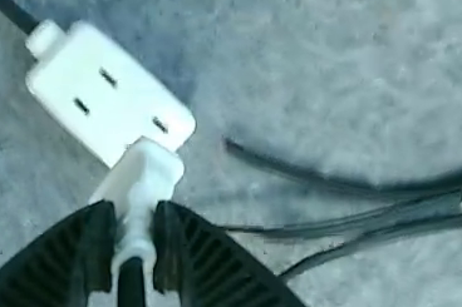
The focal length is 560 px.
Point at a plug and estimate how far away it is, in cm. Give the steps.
Location: (89, 83)
Edges: (69, 130), (134, 58)
Size in pixels = sqrt((134 - 69)^2 + (130 - 58)^2) = 97 px
Real size: about 3.1 cm
Distance = focal length * real size / size in pixels = 560 * 3.1 / 97 = 17.9 cm
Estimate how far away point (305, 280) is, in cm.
21.9
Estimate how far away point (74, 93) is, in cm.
17.9
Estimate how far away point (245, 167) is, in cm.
20.8
